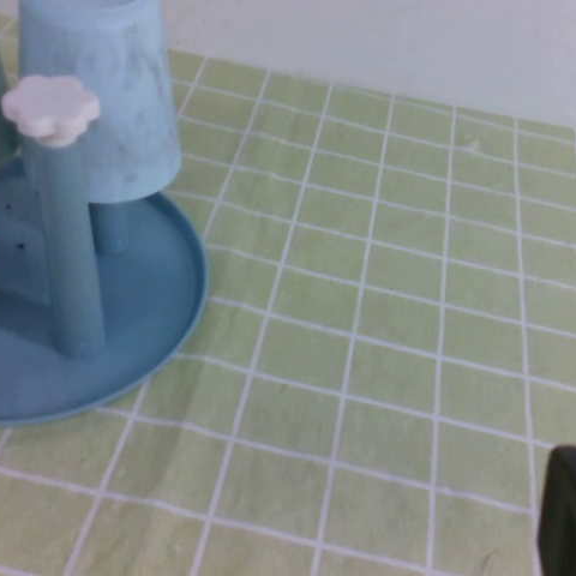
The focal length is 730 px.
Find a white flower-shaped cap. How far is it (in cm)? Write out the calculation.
Position in the image: (53, 108)
Edges: (23, 79), (79, 135)
Size in the image = sqrt((79 - 23)**2 + (135 - 79)**2) = 79 px
True size ~ 3.0 cm
Distance from the camera = focal length * true size / size in the image = 730 * 3.0 / 79 = 27.7 cm
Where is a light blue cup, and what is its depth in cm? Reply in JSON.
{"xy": [107, 42], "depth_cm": 29.8}
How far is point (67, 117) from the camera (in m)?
0.255
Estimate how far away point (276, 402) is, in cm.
36.0
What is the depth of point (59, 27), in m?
0.292
